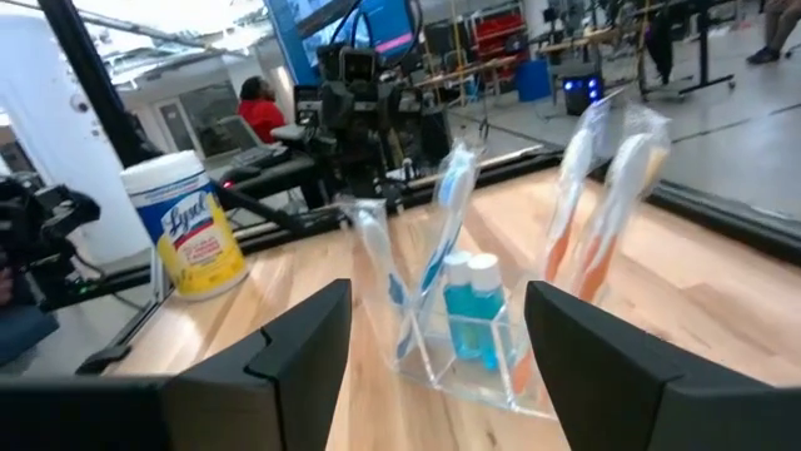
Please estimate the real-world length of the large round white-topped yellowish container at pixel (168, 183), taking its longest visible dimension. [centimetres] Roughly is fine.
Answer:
21
